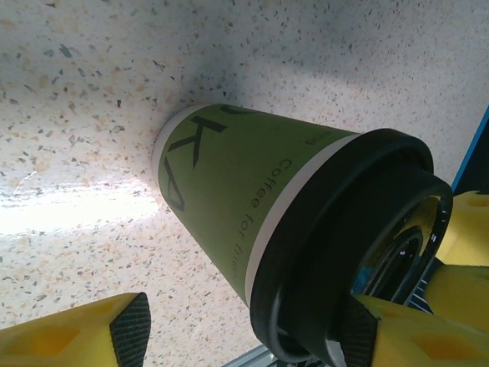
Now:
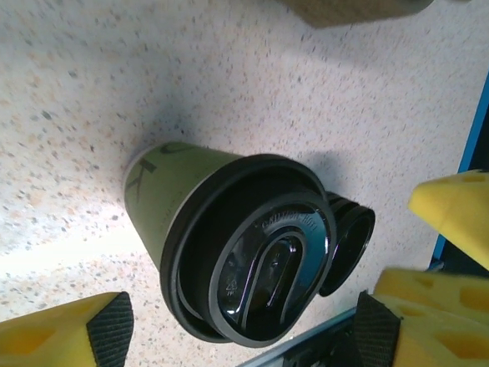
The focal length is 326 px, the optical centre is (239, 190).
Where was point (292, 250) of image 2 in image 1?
[401, 253]
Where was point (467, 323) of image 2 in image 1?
on the gripper
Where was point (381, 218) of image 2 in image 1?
hidden
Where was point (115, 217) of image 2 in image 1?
[137, 193]
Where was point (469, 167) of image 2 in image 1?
[468, 162]
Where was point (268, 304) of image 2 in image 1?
hidden
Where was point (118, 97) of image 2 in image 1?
[157, 38]
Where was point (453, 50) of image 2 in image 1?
[487, 35]
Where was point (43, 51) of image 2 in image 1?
out of view
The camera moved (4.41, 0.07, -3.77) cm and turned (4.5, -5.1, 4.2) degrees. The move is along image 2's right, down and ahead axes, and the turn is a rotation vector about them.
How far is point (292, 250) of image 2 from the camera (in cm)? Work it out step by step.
Same point in image 1: (401, 253)
Lens distortion: small
With the camera's turn undone = (401, 253) rotated by (-4.5, 5.1, -4.2) degrees = (448, 270)
Shift in x = 448 - 292 = 156 px
Pixels from centre = 448 - 239 = 209 px
Depth = (focal length × move right - pixels from centre × move ahead) / shift = (326 × 4.41 - 209 × (-3.77)) / 156 = (1437.66 - (-787.93)) / 156 = 2225.59 / 156 = 14.3 cm
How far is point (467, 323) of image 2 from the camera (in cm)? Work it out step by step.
Same point in image 1: it moves with the camera, so can't triangulate
Depth ≈ 7.0 cm
